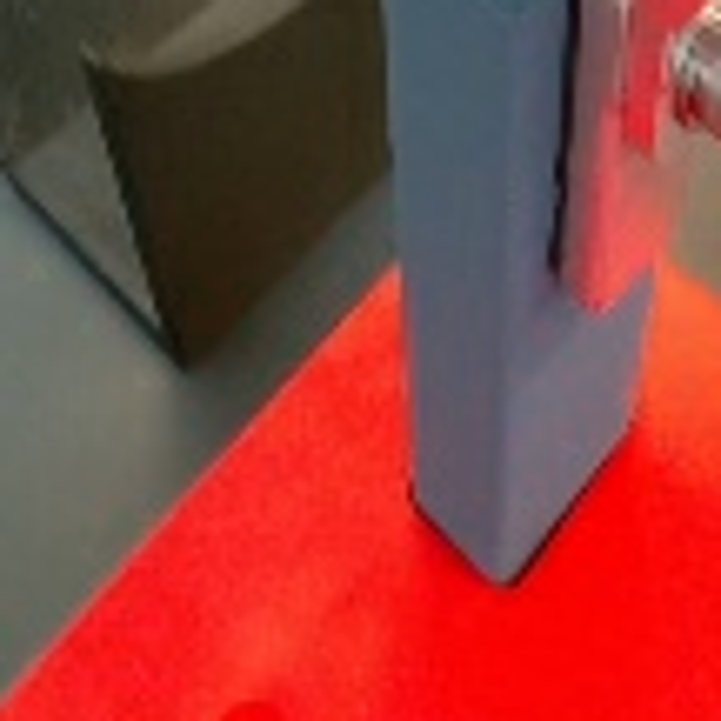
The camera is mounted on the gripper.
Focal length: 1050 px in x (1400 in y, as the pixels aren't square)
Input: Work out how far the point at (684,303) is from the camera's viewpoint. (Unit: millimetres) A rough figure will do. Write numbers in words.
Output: two hundred six millimetres
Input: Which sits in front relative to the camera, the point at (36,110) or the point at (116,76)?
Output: the point at (116,76)
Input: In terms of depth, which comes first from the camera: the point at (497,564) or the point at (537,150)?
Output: the point at (537,150)
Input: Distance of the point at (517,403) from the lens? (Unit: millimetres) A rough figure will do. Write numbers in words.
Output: one hundred fifty-eight millimetres
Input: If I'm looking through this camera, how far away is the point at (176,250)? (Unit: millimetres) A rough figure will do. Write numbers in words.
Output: two hundred fifty-six millimetres
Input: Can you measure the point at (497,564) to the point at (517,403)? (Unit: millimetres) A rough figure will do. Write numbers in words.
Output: twenty-eight millimetres
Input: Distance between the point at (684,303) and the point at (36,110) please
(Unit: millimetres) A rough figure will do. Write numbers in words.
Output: one hundred ninety-four millimetres
